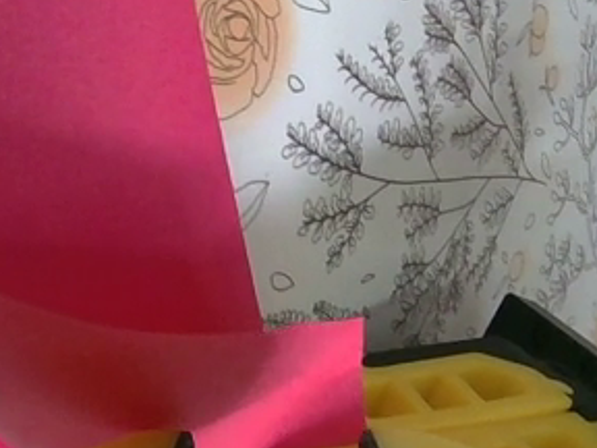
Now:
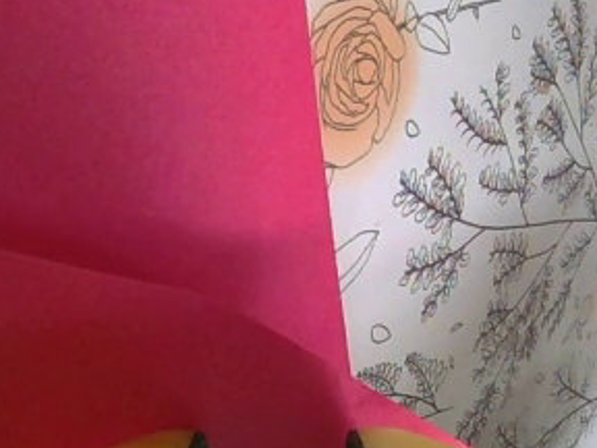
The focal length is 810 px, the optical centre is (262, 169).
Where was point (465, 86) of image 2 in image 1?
[351, 43]
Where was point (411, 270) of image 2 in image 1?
[310, 221]
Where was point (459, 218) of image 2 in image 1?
[358, 171]
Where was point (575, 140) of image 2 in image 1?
[484, 97]
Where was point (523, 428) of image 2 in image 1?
hidden
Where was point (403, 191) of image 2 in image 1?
[292, 144]
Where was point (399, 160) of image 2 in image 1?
[283, 113]
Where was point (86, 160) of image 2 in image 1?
out of view
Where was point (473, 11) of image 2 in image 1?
out of view
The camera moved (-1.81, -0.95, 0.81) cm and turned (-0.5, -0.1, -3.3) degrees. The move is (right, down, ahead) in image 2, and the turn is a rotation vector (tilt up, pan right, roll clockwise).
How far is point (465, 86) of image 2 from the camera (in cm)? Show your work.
In image 1: (351, 43)
Lens distortion: small
Without the rotation = (351, 43) rotated by (0.5, 0.1, 3.3) degrees = (360, 41)
Parallax in x = 360 - 465 = -105 px
Pixels from centre = 360 - 262 = 98 px
Depth = (focal length * move right - pixels from centre * move ahead) / parallax = (810 * (-1.81) - 98 * 0.81) / (-105) = (-1466.1 - 79.38) / (-105) = -1545.48 / (-105) = 14.7 cm
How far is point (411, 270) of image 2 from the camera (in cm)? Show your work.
In image 1: (310, 221)
Lens distortion: small
Without the rotation = (310, 221) rotated by (0.5, 0.1, 3.3) degrees = (309, 217)
Parallax in x = 309 - 411 = -102 px
Pixels from centre = 309 - 262 = 47 px
Depth = (focal length * move right - pixels from centre * move ahead) / parallax = (810 * (-1.81) - 47 * 0.81) / (-102) = (-1466.1 - 38.07) / (-102) = -1504.17 / (-102) = 14.7 cm
